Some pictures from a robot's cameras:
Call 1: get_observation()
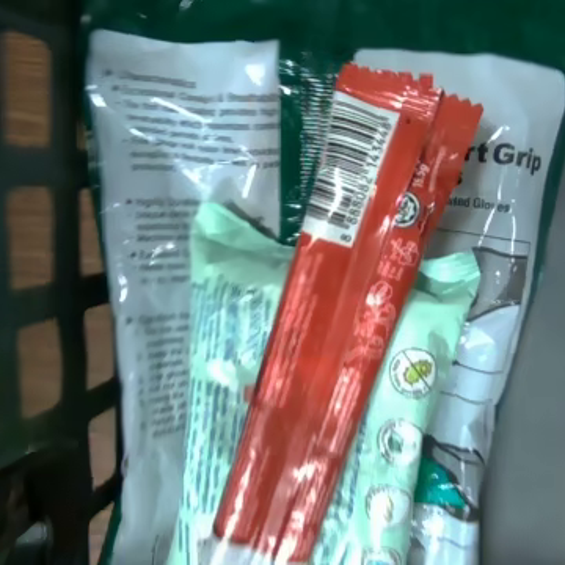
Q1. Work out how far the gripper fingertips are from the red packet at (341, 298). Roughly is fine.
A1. Around 4 centimetres

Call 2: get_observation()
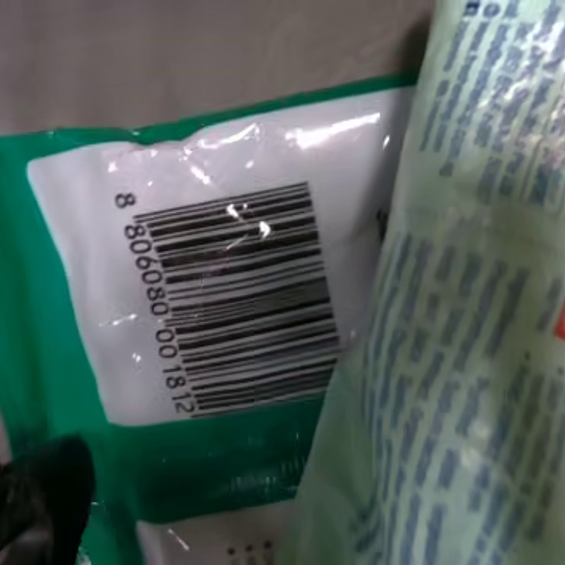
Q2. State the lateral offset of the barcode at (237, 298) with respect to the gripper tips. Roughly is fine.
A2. 3 centimetres left

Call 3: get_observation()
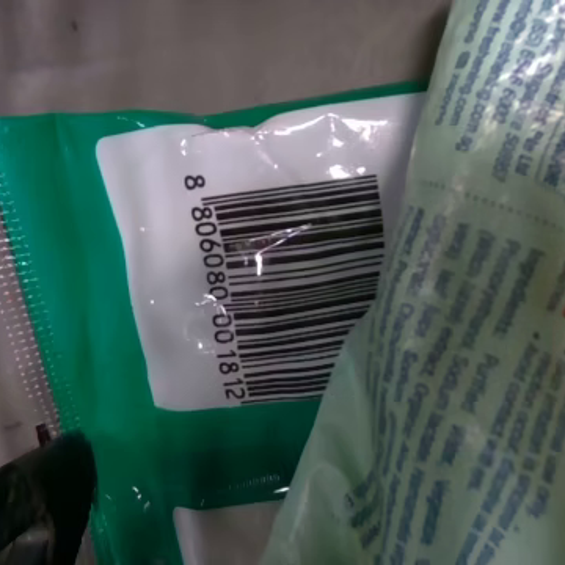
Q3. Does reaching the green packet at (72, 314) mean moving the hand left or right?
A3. Left

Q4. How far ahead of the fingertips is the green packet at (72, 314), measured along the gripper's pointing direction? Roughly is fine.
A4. Around 4 centimetres

